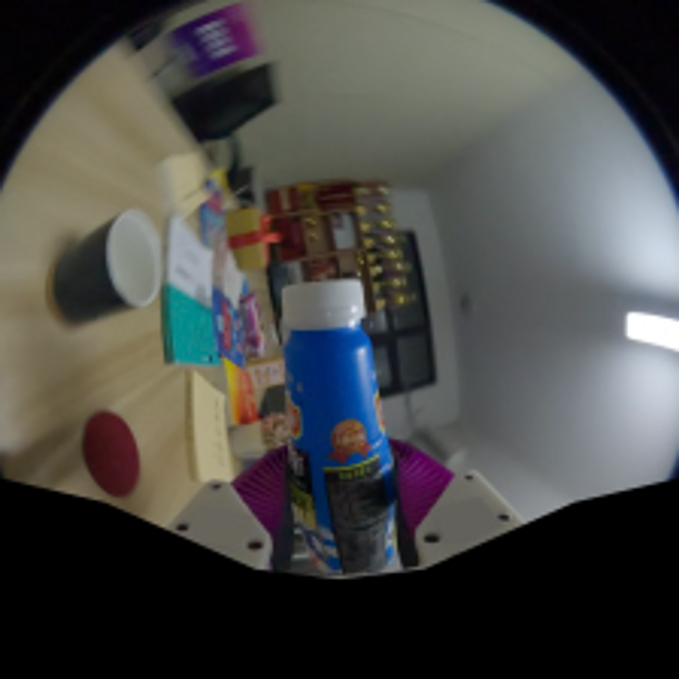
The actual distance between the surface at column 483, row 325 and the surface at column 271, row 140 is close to 317 cm.
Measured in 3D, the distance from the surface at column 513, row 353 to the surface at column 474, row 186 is 198 cm.
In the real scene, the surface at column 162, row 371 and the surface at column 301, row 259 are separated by 307 cm, point to point.
